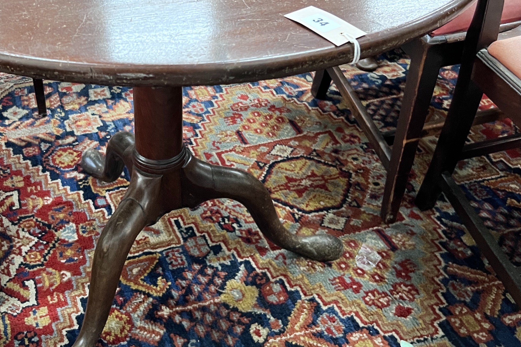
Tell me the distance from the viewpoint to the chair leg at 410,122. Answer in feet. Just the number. 5.3
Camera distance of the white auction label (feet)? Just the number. 3.3
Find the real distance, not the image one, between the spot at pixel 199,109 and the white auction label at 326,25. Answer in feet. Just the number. 3.9
